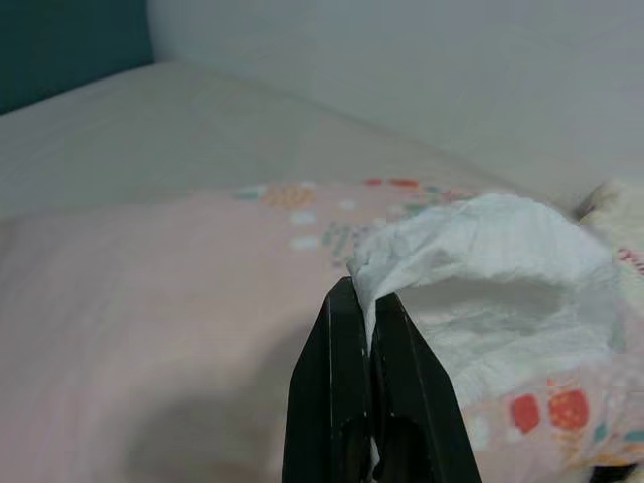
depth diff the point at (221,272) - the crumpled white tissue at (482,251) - 0.23m
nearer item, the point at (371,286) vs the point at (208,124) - the point at (371,286)
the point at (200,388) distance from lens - 0.27m
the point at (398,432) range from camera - 0.07m
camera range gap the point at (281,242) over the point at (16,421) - 0.12m
